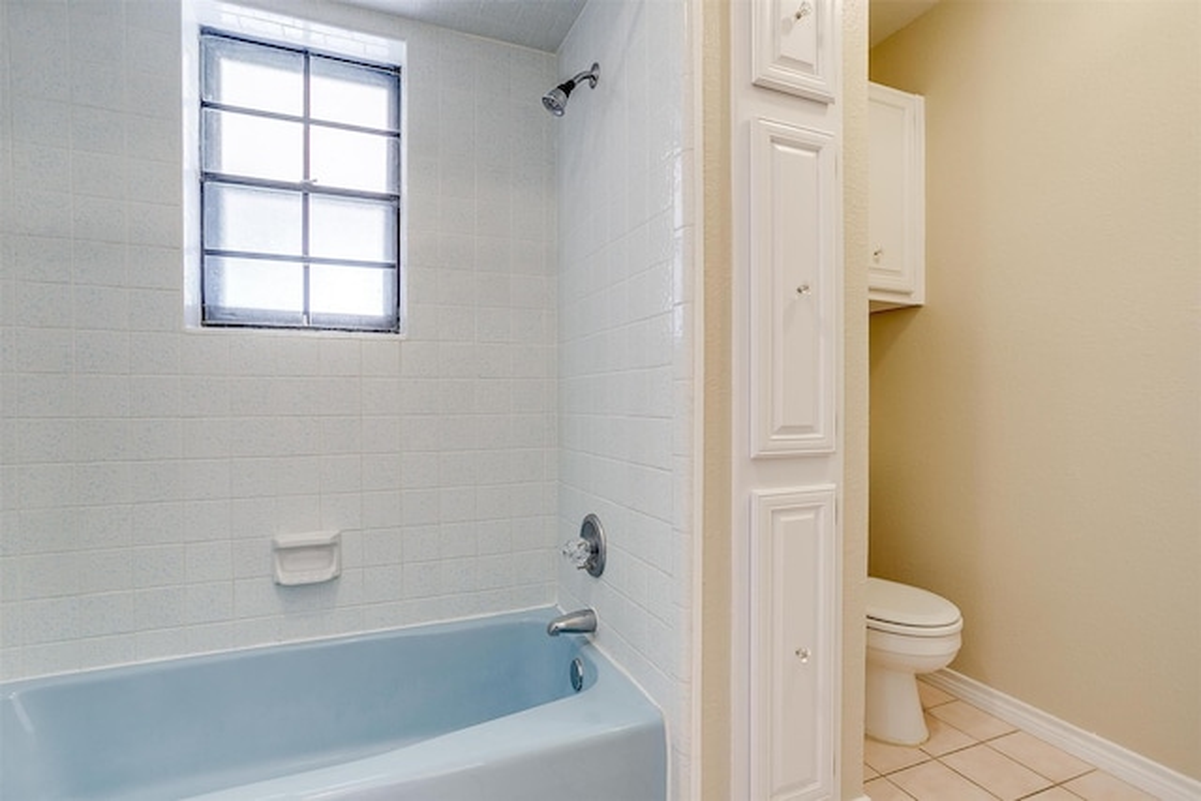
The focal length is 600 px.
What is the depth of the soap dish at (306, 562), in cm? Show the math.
Edge pixels: (272, 558), (340, 558)
Actual span ≈ 20.6 cm
Span in the image = 340 − 272 = 68 px
Depth = focal length × actual span ÷ span in the image = 600 × 20.6 ÷ 68 = 181.8 cm
